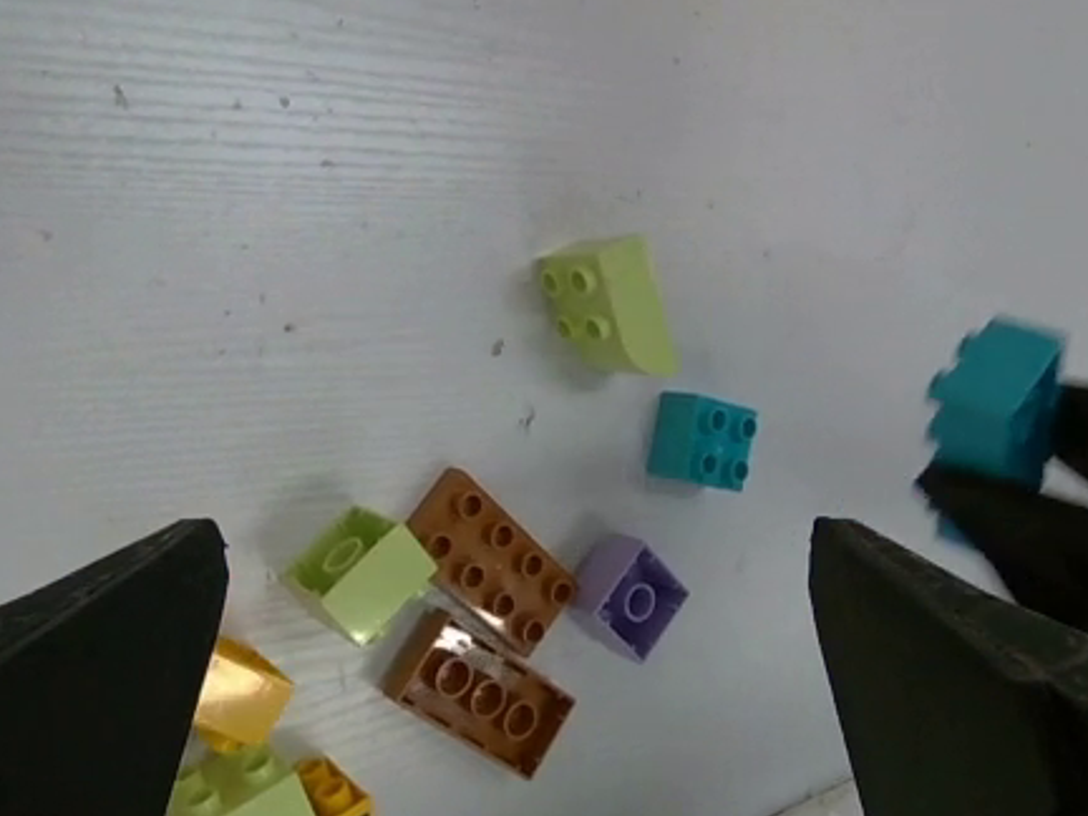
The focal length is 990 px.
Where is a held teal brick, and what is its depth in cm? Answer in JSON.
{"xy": [1003, 399], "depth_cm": 24.2}
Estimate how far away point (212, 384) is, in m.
0.271
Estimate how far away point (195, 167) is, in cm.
26.2
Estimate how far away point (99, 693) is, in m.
0.112
